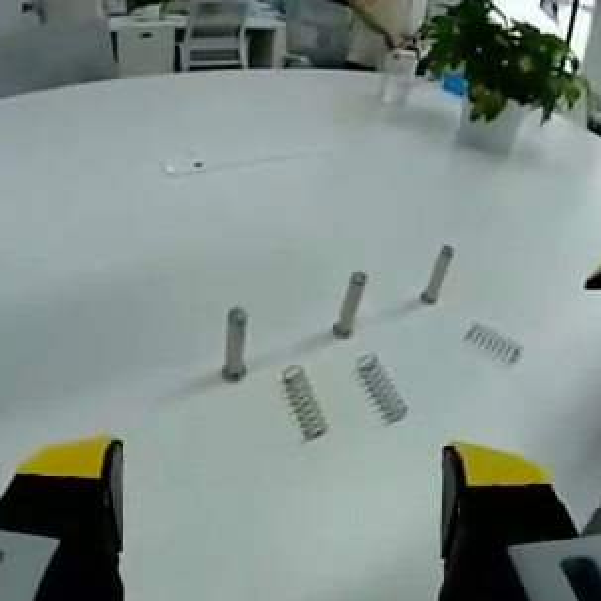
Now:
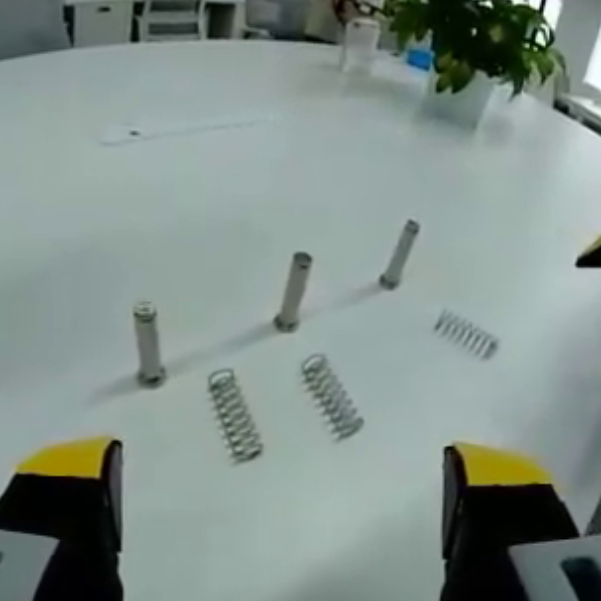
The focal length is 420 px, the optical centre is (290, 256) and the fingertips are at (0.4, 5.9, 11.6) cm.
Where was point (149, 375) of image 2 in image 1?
[232, 371]
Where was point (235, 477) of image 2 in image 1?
[302, 455]
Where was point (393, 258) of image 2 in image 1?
[432, 278]
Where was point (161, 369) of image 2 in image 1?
[242, 366]
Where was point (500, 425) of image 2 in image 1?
[520, 419]
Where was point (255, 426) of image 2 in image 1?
[321, 411]
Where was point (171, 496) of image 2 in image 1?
[244, 477]
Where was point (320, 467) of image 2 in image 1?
[374, 448]
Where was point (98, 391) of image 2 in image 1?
[185, 385]
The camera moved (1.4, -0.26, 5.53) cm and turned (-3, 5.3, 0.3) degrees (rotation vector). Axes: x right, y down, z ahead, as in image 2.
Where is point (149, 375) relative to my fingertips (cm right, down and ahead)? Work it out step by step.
Same point in image 1: (232, 371)
Lens distortion: too large to triangulate
Depth by eye: about 21.9 cm
Right of the camera: about -7.9 cm
Down from the camera: about 6.6 cm
From the fingertips = (right, down, depth) - fingertips = (-7.9, 6.6, 21.9) - (0.4, 5.9, 11.6) = (-8.3, 0.7, 10.3) cm
If I closed now, would that point be between the fingertips? no
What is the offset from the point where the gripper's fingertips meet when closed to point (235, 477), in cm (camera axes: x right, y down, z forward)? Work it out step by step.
Same point in image 1: (302, 455)
Lens distortion: too large to triangulate
Depth by eye: about 19.1 cm
Right of the camera: about -2.8 cm
Down from the camera: about 11.2 cm
From the fingertips = (right, down, depth) - fingertips = (-2.8, 11.2, 19.1) - (0.4, 5.9, 11.6) = (-3.2, 5.3, 7.5) cm
If I closed now, would that point be between the fingertips? no
